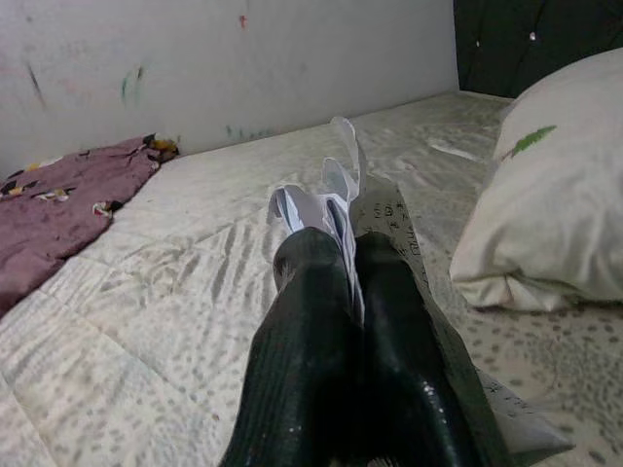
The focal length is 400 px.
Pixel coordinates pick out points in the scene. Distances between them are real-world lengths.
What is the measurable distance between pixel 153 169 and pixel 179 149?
190 mm

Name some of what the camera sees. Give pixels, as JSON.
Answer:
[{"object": "crumpled white paper scrap", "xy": [341, 199]}]

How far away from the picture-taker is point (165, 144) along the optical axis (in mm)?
1397

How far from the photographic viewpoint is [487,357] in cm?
32.0

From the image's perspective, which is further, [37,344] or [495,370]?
[37,344]

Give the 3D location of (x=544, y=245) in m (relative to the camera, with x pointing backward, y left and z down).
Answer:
(-0.322, -0.190, 0.012)

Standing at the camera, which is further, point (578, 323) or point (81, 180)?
point (81, 180)

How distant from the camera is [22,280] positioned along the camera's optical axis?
64.9 centimetres

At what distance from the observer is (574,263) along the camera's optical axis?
1.026 feet

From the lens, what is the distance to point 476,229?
14.72 inches

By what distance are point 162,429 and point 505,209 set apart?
1.141ft

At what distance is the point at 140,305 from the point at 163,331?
0.282 feet

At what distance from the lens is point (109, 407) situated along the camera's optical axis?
364mm

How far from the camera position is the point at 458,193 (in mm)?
638

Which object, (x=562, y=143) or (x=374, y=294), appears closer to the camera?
(x=374, y=294)

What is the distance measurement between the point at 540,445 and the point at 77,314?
1.958 feet

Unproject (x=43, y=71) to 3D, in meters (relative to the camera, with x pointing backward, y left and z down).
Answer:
(-1.323, 0.892, -0.532)

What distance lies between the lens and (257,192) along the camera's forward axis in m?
0.858
